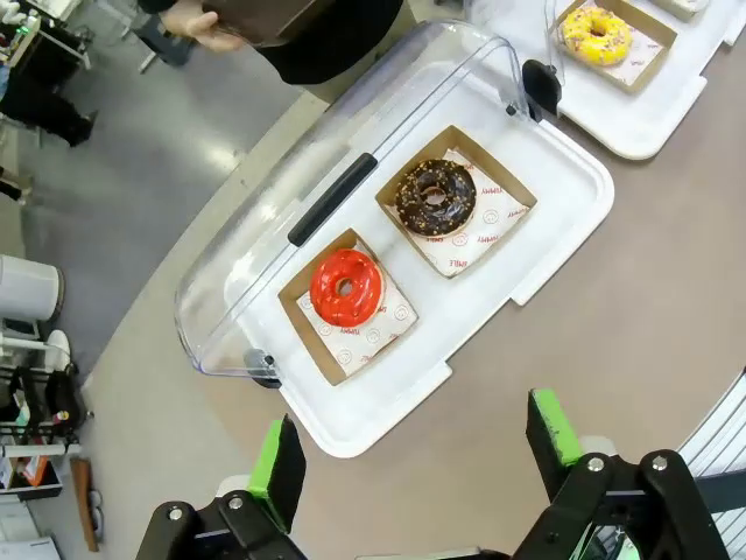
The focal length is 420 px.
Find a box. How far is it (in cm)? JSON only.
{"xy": [646, 23], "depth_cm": 39.6}
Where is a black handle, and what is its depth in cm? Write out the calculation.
Position in the image: (356, 174)
Opposite edges: (292, 241), (372, 155)
Size in the image = sqrt((372 - 292)^2 + (241 - 155)^2) = 117 px
True size ≈ 9.2 cm
Depth = focal length * true size / size in the image = 420 * 9.2 / 117 = 33.0 cm
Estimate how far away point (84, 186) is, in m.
2.530
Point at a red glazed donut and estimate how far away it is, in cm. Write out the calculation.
Position in the image: (347, 280)
Opposite edges: (320, 316), (374, 262)
Size in the image = sqrt((374 - 320)^2 + (316 - 262)^2) = 76 px
True size ≈ 8.8 cm
Depth = focal length * true size / size in the image = 420 * 8.8 / 76 = 48.6 cm
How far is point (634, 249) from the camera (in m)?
0.401
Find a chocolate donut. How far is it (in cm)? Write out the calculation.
Position in the image: (436, 195)
Opposite edges: (395, 198), (474, 198)
Size in the image = 474 - 395 = 79 px
True size ≈ 9.1 cm
Depth = focal length * true size / size in the image = 420 * 9.1 / 79 = 48.4 cm
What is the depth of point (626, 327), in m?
0.393
